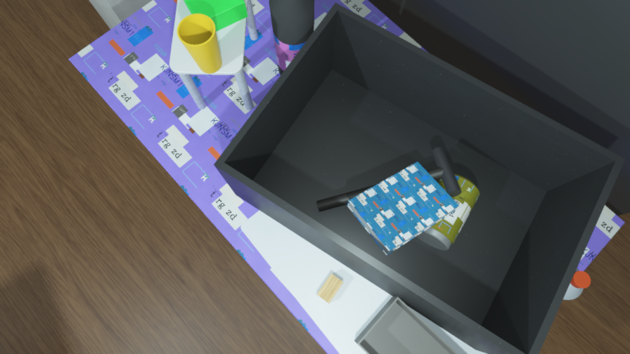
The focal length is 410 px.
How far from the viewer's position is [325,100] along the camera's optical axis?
3.212ft

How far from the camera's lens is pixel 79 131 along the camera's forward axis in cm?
193.4

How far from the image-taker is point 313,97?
98.1 centimetres

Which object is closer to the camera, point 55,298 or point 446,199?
point 446,199

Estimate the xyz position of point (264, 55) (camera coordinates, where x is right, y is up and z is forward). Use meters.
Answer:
(-0.126, 0.305, 1.017)

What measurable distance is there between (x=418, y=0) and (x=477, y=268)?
0.656 m

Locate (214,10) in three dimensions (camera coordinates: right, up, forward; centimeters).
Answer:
(-19.2, 31.6, 77.2)

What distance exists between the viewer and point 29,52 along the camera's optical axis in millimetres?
2052

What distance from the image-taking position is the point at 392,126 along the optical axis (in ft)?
3.156

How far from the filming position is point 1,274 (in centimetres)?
174.4

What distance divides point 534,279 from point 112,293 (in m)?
1.631

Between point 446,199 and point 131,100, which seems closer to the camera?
point 446,199

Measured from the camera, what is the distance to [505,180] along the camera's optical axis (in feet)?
3.043

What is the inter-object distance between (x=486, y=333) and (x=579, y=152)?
0.382 m

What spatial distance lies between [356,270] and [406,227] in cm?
14.0

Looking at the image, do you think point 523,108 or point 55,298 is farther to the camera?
point 55,298

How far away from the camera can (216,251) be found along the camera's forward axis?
1.783 meters

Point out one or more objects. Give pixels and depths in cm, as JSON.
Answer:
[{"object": "block", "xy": [330, 288], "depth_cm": 83.7}, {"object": "book", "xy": [401, 207], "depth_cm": 78.7}, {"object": "cup", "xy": [198, 34], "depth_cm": 74.1}]
